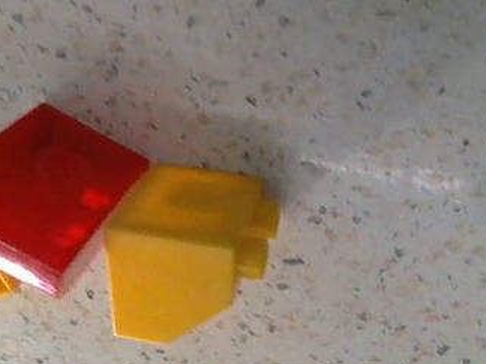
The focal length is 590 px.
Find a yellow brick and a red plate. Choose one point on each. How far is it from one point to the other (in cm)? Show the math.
Yellow brick: at (180, 252), depth ≈ 12.2 cm
Red plate: at (30, 192), depth ≈ 12.4 cm
Difference across the image ≈ 3.4 cm
Depth difference = 12.4 − 12.2 = 0.2 cm
Distance = √(difference across the image² + depth difference²) = √(3.4² + 0.2²) = 3.4 cm
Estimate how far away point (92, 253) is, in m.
0.13
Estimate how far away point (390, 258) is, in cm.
15.0
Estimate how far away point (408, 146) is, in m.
0.14
